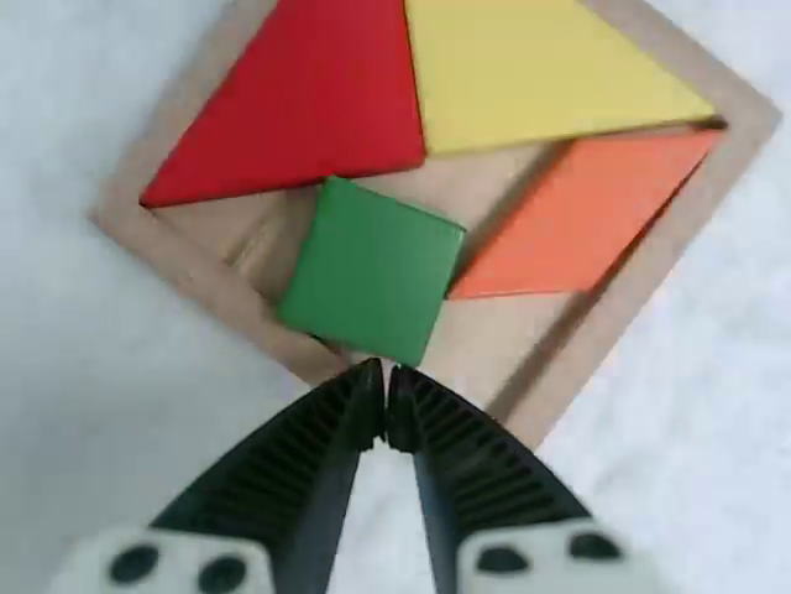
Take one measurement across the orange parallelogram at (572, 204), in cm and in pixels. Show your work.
Physical span ≈ 2.6 cm
Edges: (543, 179), (623, 248)
Apparent span = sqrt((623 - 543)^2 + (248 - 179)^2) = 106 px
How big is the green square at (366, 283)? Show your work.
Physical span ≈ 3.7 cm
Edges: (343, 345), (398, 201)
Apparent span = sqrt((398 - 343)^2 + (345 - 201)^2) = 154 px
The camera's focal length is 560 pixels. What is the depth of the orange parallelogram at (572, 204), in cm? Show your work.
Depth = focal length * physical span / apparent span = 560 * 2.6 / 106 = 13.7 cm
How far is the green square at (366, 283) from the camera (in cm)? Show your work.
Depth = focal length * physical span / apparent span = 560 * 3.7 / 154 = 13.5 cm
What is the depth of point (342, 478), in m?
0.106
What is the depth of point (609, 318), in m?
0.136
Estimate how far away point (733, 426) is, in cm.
14.7
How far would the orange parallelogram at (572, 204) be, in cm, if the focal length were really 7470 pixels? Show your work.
Depth = focal length * physical span / apparent span = 7470 * 2.6 / 106 = 183.2 cm
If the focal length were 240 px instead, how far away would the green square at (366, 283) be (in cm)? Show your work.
Depth = focal length * physical span / apparent span = 240 * 3.7 / 154 = 5.8 cm
